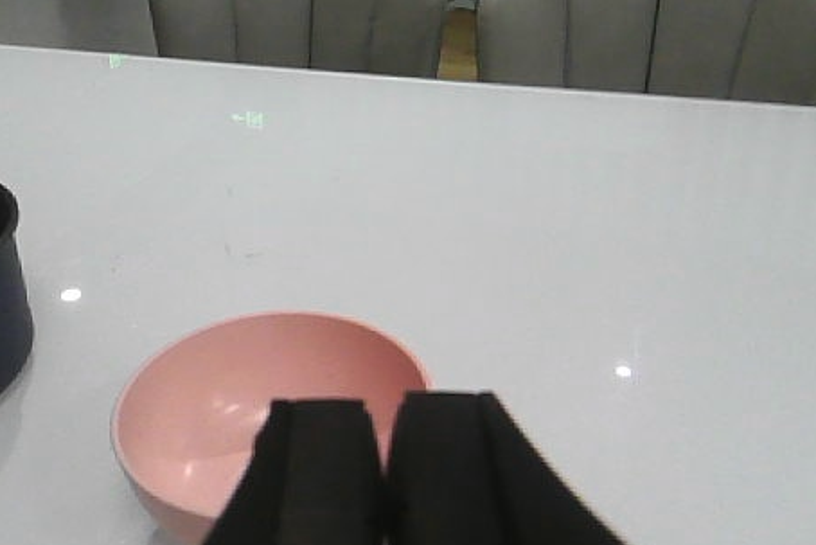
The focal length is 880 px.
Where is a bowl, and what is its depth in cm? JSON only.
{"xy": [191, 412], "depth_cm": 40.6}
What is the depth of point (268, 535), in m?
0.092
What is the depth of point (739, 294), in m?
0.545
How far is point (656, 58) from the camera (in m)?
1.230
